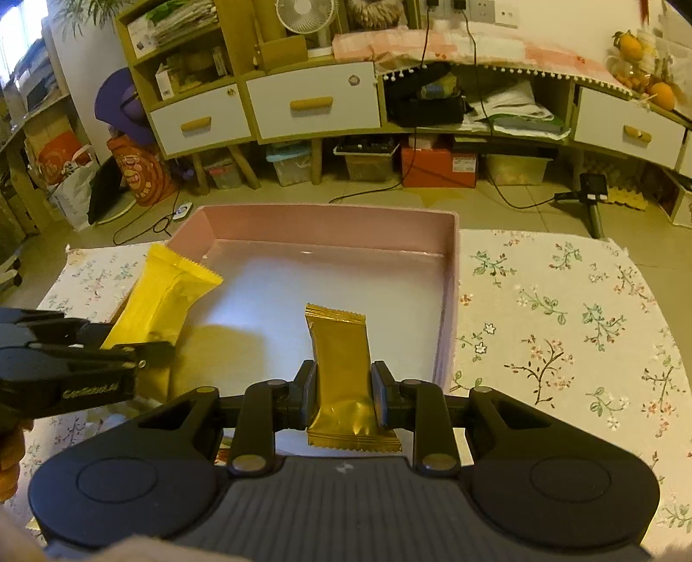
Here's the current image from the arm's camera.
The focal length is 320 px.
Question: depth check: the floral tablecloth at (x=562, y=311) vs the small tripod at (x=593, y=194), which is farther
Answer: the small tripod

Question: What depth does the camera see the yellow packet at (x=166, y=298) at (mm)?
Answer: approx. 209 millimetres

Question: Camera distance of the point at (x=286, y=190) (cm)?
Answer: approx. 102.4 centimetres

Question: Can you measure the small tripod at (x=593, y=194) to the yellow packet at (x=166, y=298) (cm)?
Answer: approx. 94.7 centimetres

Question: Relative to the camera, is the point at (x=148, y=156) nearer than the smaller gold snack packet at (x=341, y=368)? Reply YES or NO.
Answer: NO

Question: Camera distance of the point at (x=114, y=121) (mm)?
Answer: approx. 843 millimetres

